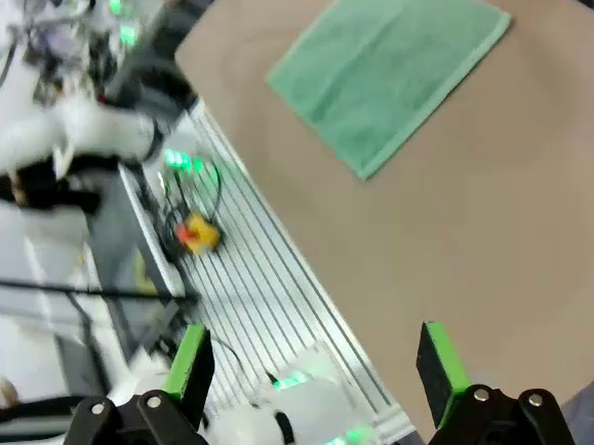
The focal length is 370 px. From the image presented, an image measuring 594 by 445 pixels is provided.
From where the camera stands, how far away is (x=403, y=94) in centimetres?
52.4

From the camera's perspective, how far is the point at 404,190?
0.502 meters

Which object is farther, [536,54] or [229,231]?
[229,231]

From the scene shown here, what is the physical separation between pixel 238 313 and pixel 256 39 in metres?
0.629

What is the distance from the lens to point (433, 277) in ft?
1.493

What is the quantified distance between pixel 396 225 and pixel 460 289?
12.6cm

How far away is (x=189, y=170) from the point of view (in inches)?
40.57

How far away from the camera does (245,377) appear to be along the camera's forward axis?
0.792 metres

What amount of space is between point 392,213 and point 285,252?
1.064 feet

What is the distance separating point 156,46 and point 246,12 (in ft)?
3.996

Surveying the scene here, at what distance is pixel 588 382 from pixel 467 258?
22.7cm

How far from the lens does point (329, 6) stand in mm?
654

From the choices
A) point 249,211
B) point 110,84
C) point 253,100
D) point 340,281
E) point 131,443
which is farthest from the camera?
point 110,84

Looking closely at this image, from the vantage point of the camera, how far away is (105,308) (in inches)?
45.30

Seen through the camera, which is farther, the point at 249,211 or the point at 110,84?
the point at 110,84

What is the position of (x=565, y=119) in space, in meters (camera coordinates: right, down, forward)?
(0.340, -0.134, 0.373)

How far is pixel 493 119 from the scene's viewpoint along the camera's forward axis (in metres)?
0.436

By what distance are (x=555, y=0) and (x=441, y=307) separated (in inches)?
19.23

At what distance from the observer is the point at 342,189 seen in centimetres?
56.4

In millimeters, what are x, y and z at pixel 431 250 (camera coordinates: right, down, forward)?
(175, 36, 463)

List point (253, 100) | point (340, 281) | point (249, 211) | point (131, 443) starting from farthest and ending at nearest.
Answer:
point (249, 211), point (253, 100), point (340, 281), point (131, 443)

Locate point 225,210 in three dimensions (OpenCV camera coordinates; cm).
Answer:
(-18.0, -3.0, 92.3)

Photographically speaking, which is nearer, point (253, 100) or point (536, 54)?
point (536, 54)
